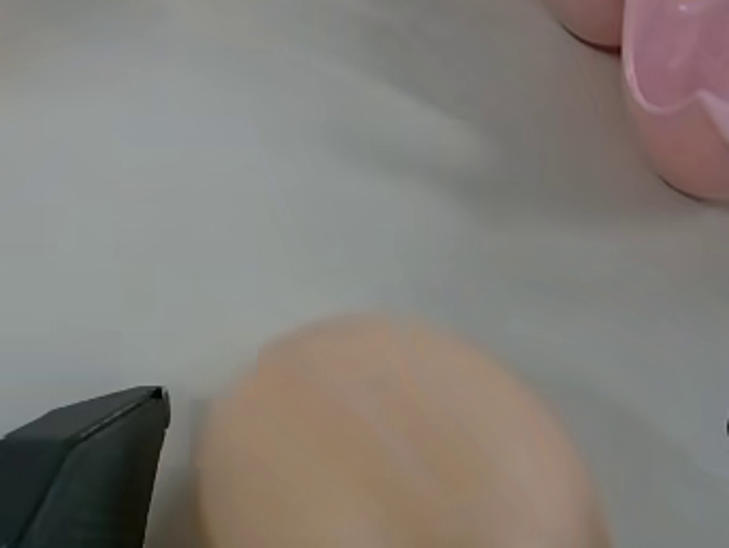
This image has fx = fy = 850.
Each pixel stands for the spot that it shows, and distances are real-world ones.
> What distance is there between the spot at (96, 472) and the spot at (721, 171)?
Around 12.0 centimeters.
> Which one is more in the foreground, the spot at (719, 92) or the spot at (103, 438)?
the spot at (103, 438)
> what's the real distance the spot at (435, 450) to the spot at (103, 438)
Roughly 3.2 centimeters.
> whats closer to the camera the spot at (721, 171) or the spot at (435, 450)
That would be the spot at (435, 450).
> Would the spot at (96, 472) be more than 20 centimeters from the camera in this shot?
No.
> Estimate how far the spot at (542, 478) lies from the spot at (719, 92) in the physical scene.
About 11.4 centimeters.
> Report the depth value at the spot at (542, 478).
Maybe 7.8 centimeters.
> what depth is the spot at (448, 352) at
I'd estimate 8.8 centimeters.
